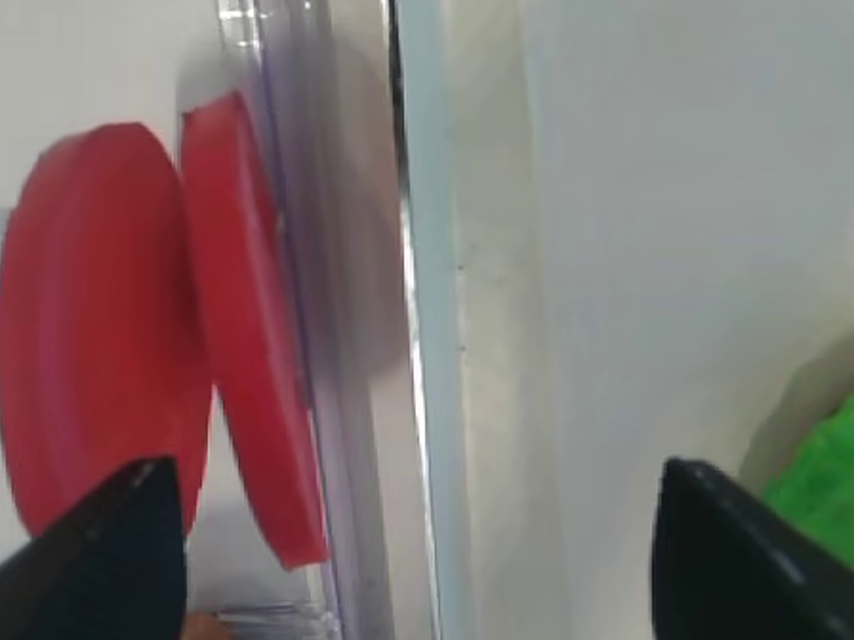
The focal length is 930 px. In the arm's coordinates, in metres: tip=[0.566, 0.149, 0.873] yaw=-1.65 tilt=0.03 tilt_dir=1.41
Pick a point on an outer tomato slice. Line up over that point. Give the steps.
Outer tomato slice: pixel (96, 343)
Going straight down, the gripper lands at: (426, 253)
Gap right in the picture ~ -0.048 m
Gap up in the picture ~ 0.011 m (measured parallel to the ground, though from here the point appears below the landing spot)
Picture right, in the arm's axes = (cos(yaw), sin(yaw)) = (cos(-1.65), sin(-1.65)) = (-0.079, -0.997)
Picture up, in the arm's axes = (-sin(yaw), cos(yaw)) = (0.997, -0.079)
Move = gap right * picture right + gap up * picture up = -0.048 * (-0.079, -0.997) + 0.011 * (0.997, -0.079) = (0.015, 0.047) m
Goal = tip + move = (0.566, 0.149) + (0.015, 0.047) = (0.581, 0.196) m
Length of the move = sqrt(0.015**2 + 0.047**2) = 0.049 m
Lined up before the move (within 0.02 m)? 0.049 >= 0.02, so no
